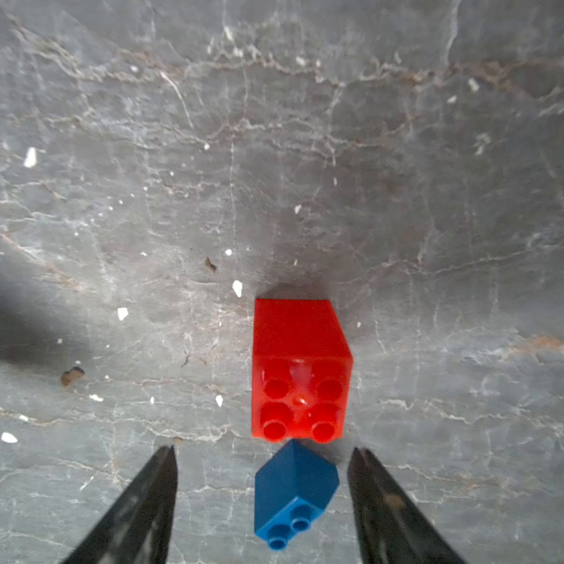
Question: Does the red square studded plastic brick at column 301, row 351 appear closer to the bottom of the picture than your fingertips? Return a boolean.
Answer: False.

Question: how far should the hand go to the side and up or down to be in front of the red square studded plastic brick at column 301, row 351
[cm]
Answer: Just 1.0 cm right and 2.4 cm up.

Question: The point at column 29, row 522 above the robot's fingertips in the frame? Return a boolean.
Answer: False.

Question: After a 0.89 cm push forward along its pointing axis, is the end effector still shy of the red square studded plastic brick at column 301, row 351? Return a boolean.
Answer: True

